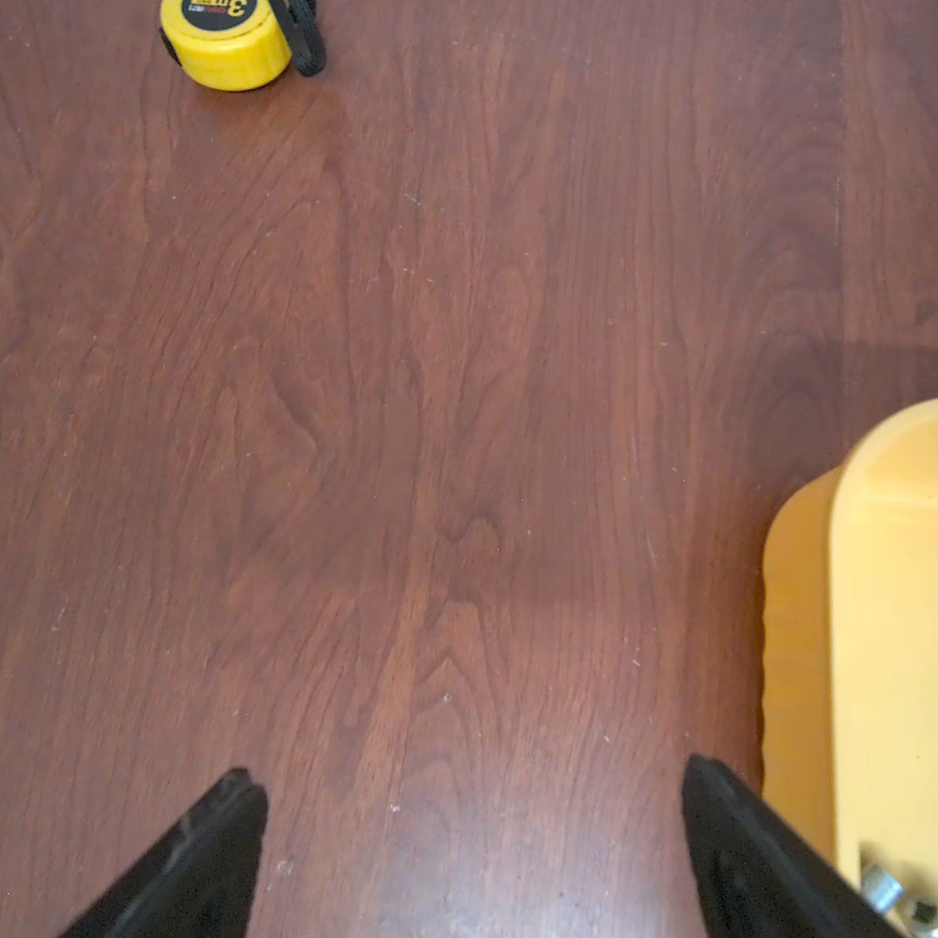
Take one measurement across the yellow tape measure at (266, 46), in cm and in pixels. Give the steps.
Actual span: about 7.7 cm
Opposite edges: (165, 46), (324, 46)
Span in pixels = 324 - 165 = 159 px
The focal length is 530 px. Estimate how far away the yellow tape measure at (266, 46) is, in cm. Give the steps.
Distance from the camera = focal length * actual span / span in pixels = 530 * 7.7 / 159 = 25.7 cm
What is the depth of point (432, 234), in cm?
25.4
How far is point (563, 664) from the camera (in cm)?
21.4
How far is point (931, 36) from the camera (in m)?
0.281
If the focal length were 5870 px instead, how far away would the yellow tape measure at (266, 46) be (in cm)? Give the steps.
Distance from the camera = focal length * actual span / span in pixels = 5870 * 7.7 / 159 = 284.3 cm
